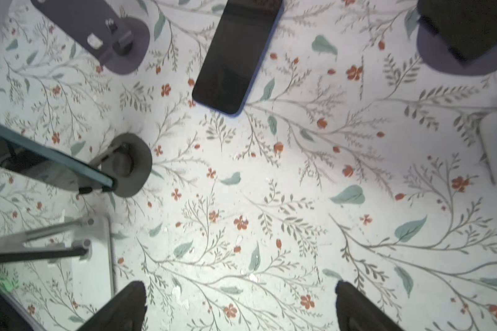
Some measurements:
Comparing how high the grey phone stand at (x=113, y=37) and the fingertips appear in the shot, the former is higher.
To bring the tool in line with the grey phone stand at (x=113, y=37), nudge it left.
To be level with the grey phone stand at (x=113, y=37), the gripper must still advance 250 mm.
